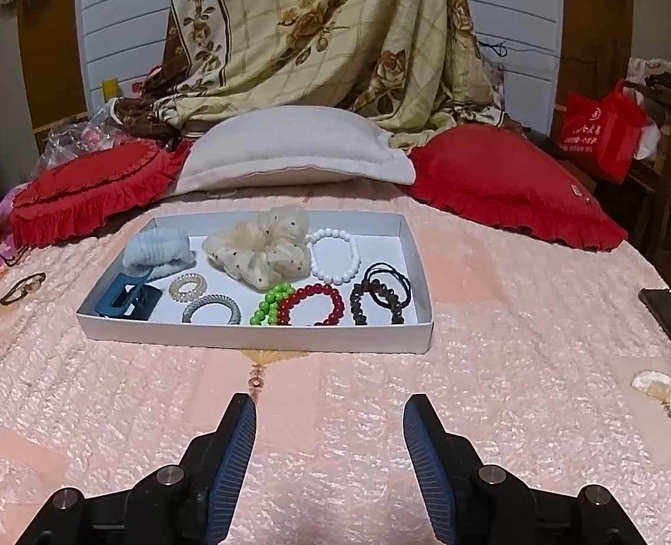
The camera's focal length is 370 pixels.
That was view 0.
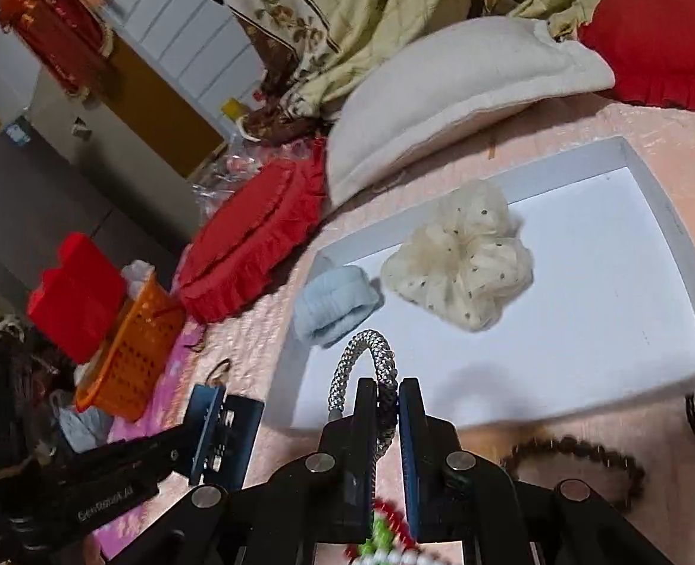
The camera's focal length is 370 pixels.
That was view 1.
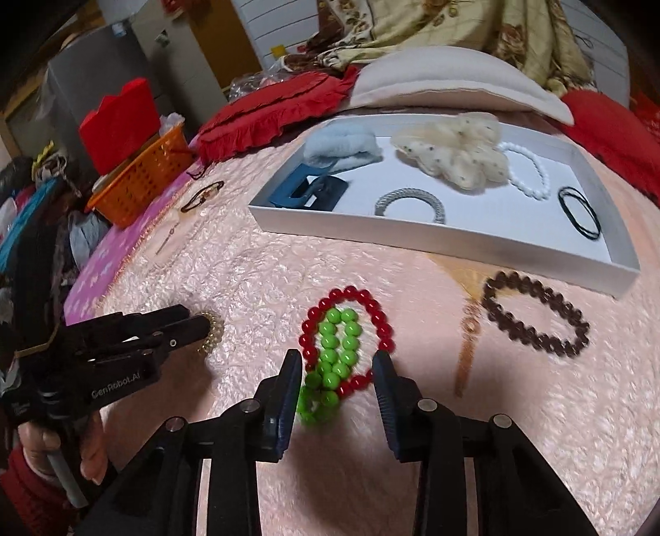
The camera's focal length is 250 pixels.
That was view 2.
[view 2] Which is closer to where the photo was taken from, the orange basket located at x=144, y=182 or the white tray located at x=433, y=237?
the white tray
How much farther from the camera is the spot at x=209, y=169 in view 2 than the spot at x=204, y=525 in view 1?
369 mm
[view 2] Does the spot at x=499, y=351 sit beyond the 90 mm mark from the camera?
yes
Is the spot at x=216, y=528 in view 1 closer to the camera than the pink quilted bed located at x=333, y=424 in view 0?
yes
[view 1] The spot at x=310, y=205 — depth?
about 481 mm
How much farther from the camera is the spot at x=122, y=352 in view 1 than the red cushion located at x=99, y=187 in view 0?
94 mm
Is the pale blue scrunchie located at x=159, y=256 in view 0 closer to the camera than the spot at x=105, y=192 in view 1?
yes
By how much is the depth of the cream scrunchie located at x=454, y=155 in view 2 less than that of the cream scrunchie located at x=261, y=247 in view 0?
209 mm
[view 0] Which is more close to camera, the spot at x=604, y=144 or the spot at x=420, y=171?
the spot at x=420, y=171
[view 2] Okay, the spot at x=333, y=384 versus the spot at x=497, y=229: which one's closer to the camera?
the spot at x=333, y=384
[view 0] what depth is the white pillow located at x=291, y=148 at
about 551 mm
